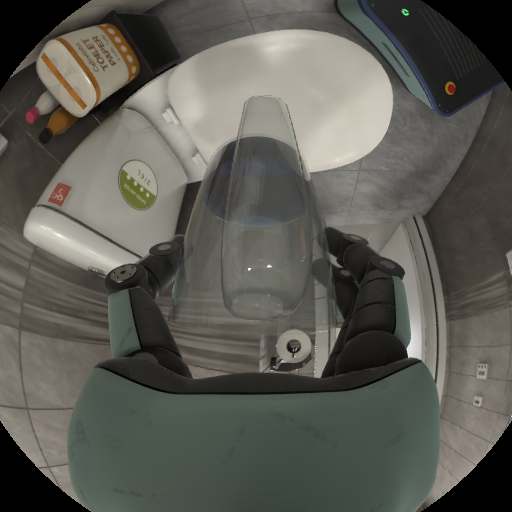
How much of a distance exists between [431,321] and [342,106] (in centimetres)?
145.3

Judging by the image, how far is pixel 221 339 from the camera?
0.401 metres

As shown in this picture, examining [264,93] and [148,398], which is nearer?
[148,398]

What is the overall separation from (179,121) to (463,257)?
161.4cm

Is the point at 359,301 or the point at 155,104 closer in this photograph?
the point at 359,301

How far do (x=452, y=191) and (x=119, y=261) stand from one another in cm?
170.1

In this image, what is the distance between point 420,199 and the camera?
933 millimetres

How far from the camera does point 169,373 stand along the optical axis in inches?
1.45

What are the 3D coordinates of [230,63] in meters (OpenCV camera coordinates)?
(-0.043, -0.328, 0.186)

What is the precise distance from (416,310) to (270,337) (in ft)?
4.402

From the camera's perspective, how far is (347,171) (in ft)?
2.849

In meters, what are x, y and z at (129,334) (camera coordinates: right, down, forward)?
(-0.045, 0.028, 0.051)

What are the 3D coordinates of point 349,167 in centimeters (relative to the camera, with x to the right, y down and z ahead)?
(51.5, -48.7, 83.9)

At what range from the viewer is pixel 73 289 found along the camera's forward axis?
11.55 inches

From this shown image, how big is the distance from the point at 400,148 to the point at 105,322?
143.0 centimetres

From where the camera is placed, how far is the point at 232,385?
29 mm

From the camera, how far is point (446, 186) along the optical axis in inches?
28.71

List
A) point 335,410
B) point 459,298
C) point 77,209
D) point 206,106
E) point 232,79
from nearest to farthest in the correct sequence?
point 335,410 < point 77,209 < point 232,79 < point 206,106 < point 459,298

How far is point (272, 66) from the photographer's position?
191mm

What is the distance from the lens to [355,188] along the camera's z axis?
0.985 meters

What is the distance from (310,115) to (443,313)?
151.2 centimetres

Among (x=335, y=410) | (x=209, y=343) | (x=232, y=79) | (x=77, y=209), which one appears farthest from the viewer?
(x=209, y=343)

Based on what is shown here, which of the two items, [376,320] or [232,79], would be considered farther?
[232,79]
